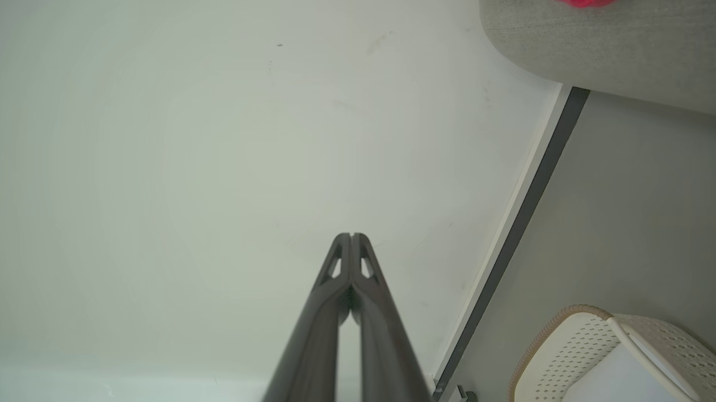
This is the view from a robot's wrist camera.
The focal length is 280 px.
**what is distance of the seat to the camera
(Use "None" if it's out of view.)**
about 8.7 inches

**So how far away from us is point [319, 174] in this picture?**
about 23.3 inches

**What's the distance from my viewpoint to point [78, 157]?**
about 21.0 inches

